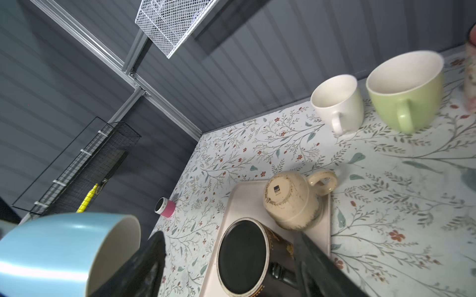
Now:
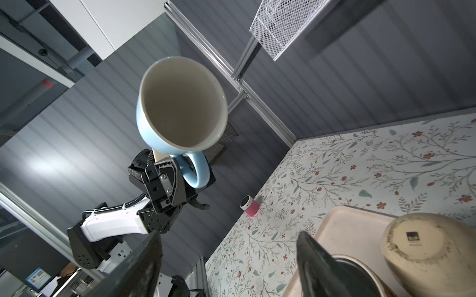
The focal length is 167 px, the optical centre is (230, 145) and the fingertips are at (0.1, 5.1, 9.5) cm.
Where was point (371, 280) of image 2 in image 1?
[257, 227]
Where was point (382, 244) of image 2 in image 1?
[263, 200]
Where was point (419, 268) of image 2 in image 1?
[281, 208]
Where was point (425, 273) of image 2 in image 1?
[283, 209]
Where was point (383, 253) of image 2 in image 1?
[264, 206]
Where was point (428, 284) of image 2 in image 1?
[285, 215]
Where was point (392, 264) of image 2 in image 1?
[269, 212]
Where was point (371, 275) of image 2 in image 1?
[257, 224]
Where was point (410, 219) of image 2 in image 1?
[274, 178]
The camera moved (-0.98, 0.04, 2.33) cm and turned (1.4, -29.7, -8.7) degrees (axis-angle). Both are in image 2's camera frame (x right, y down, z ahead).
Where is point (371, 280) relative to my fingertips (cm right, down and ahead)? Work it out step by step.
In image 1: (257, 227)
Lens distortion: small
Corrected for the turn = (257, 227) rotated by (-1.4, 29.7, 8.7) degrees = (347, 264)
Shift in x = 347 − 371 = -24 px
Pixels from centre = 347 − 230 = 117 px
Depth = (focal length × move right − pixels from centre × move ahead) ÷ shift = (167 × (-0.98) − 117 × 2.33) ÷ (-24) = (-163.66 − 272.61) ÷ (-24) = -436.27 ÷ (-24) = 18.2 cm
Right of the camera ≈ 15.4 cm
Down from the camera ≈ 13.8 cm
Offset = (right, down, depth) − fingertips = (15.4, 13.8, 18.2) − (0.1, 5.1, 9.5) = (15.3, 8.7, 8.7) cm
Between the fingers? no
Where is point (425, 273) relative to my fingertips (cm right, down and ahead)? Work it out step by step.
In image 1: (283, 209)
Lens distortion: small
Corrected for the turn = (283, 209) rotated by (-1.4, 29.7, 8.7) degrees = (394, 258)
Shift in x = 394 − 425 = -31 px
Pixels from centre = 394 − 230 = 164 px
Depth = (focal length × move right − pixels from centre × move ahead) ÷ shift = (167 × (-0.98) − 164 × 2.33) ÷ (-31) = (-163.66 − 382.12) ÷ (-31) = -545.78 ÷ (-31) = 17.6 cm
Right of the camera ≈ 20.6 cm
Down from the camera ≈ 12.6 cm
Offset = (right, down, depth) − fingertips = (20.6, 12.6, 17.6) − (0.1, 5.1, 9.5) = (20.5, 7.5, 8.1) cm
Between the fingers? no
